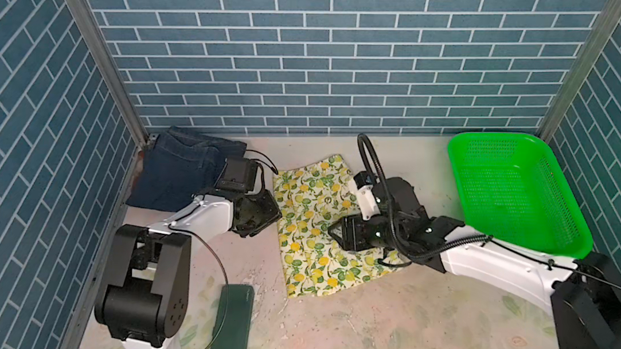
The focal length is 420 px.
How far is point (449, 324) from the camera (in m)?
0.888
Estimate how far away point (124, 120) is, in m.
1.195
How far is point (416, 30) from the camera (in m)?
1.014
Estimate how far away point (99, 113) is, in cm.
106.4
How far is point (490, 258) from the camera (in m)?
0.568
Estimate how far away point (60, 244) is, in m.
0.898
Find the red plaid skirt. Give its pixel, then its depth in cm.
(141, 154), 112.0 cm
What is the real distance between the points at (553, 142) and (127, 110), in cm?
123.3
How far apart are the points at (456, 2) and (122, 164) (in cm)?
97.0
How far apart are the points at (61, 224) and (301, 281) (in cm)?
52.7
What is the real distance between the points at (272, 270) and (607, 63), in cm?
93.3
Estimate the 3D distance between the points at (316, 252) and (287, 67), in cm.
48.4
